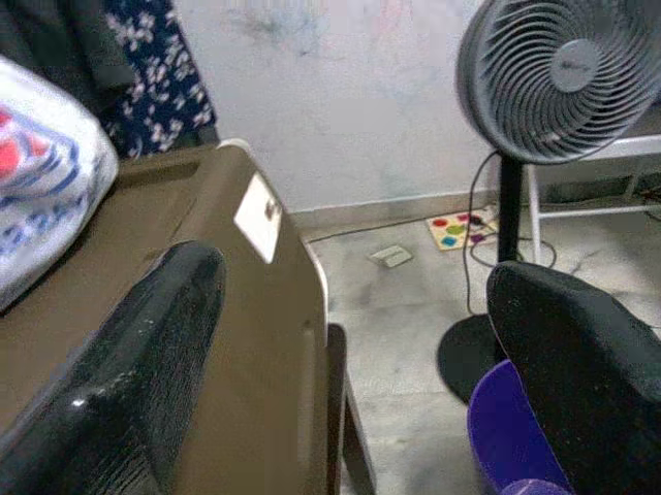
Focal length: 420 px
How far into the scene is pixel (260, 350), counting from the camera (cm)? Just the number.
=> 28.9
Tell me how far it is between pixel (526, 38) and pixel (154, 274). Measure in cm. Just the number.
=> 58.4
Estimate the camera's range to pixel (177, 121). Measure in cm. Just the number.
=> 108.0
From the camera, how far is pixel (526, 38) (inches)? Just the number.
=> 20.5
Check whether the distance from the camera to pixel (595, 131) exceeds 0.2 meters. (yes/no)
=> Yes.
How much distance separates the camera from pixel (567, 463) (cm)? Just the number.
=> 7.3
